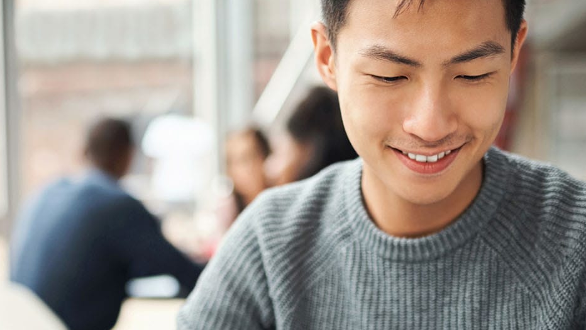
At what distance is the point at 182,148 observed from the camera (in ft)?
14.7

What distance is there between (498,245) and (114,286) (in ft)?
5.86

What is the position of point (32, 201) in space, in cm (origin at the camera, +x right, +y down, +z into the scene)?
(-80, 11, 270)

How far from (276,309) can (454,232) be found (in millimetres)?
243

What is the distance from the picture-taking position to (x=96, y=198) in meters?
2.60

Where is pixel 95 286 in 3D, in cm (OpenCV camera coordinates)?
(-58, 36, 259)

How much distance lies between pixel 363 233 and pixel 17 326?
1.48 metres

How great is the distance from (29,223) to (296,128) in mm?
848

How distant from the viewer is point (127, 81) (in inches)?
181

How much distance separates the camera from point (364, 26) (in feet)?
3.10

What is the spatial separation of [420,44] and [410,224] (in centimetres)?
27

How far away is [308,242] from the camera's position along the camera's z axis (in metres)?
1.14

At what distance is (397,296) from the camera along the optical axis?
107 cm

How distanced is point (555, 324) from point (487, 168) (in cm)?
21

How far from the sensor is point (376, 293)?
1.08 m

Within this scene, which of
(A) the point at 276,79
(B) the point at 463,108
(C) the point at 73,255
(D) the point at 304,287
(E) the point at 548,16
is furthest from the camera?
(E) the point at 548,16

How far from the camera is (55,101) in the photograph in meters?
3.84

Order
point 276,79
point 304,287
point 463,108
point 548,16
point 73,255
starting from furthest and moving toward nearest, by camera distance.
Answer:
point 548,16, point 276,79, point 73,255, point 304,287, point 463,108

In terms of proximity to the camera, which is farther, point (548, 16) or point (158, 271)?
point (548, 16)

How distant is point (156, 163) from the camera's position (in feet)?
14.9

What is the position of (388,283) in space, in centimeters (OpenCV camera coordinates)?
(12, 15, 107)

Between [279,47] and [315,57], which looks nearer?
[315,57]

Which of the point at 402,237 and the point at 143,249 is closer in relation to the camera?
the point at 402,237
